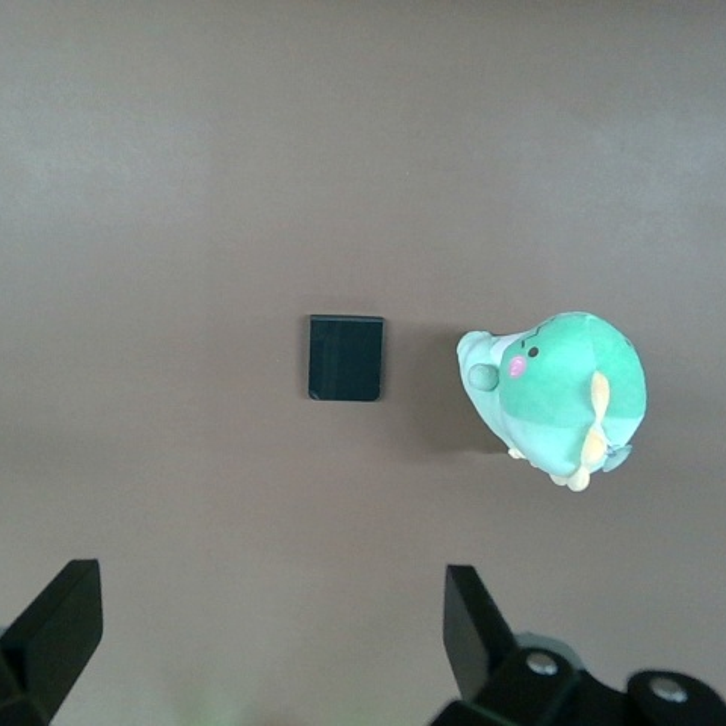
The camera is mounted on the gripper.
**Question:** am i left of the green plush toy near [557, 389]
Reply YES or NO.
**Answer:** YES

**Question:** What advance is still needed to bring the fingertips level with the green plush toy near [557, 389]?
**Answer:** Still 25.1 cm.

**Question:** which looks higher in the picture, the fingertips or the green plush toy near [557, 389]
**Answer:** In the picture, the green plush toy near [557, 389] appears higher than the fingertips.

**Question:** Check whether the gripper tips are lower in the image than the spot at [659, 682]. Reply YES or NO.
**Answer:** NO.

